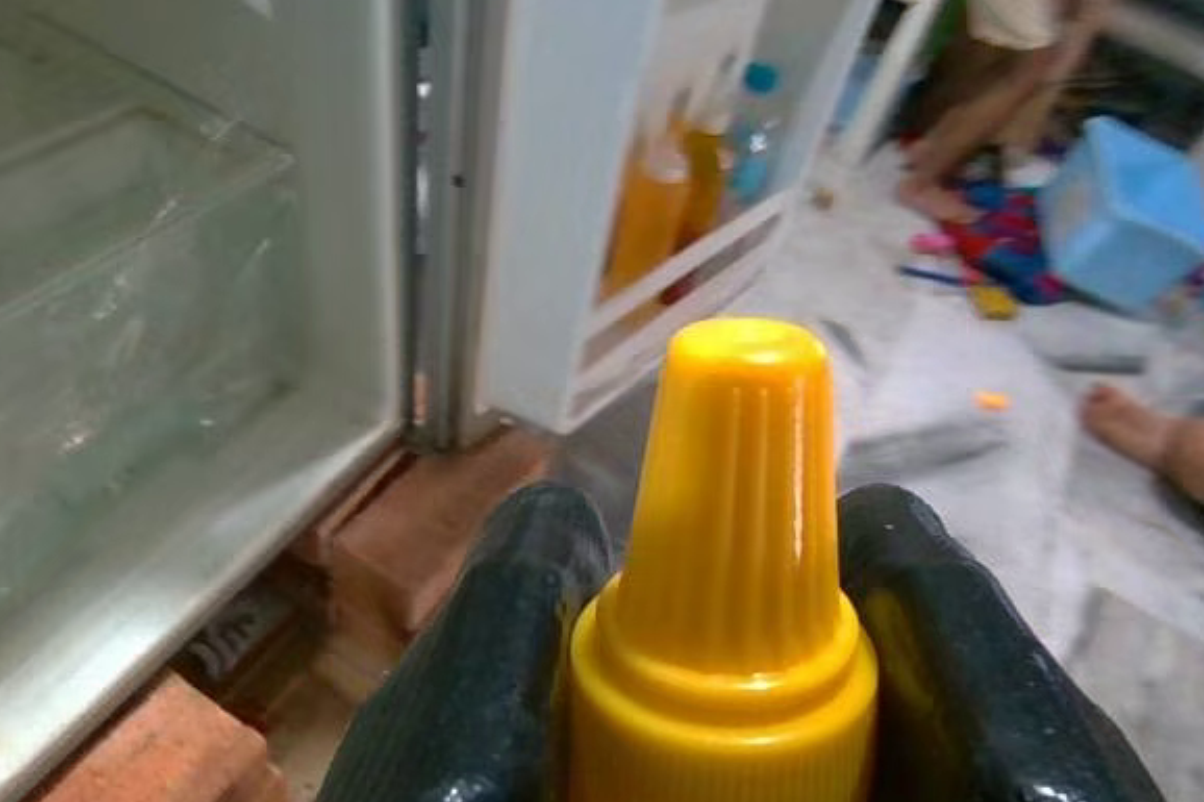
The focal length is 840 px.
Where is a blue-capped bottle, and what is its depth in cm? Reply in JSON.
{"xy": [746, 134], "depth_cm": 72.4}
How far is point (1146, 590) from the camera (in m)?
1.102
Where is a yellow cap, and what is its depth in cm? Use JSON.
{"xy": [730, 488], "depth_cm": 6.4}
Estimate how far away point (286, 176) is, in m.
0.547
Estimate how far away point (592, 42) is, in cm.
44.4
